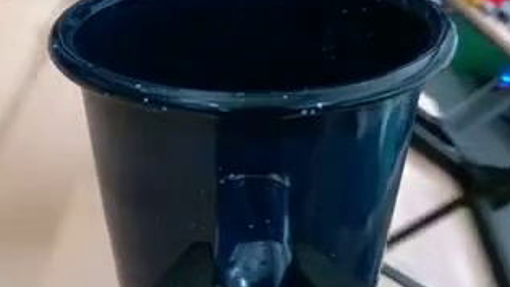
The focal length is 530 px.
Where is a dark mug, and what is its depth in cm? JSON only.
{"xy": [251, 72], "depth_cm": 17.4}
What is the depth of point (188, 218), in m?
0.115
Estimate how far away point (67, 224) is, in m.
0.274
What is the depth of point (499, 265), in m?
0.550
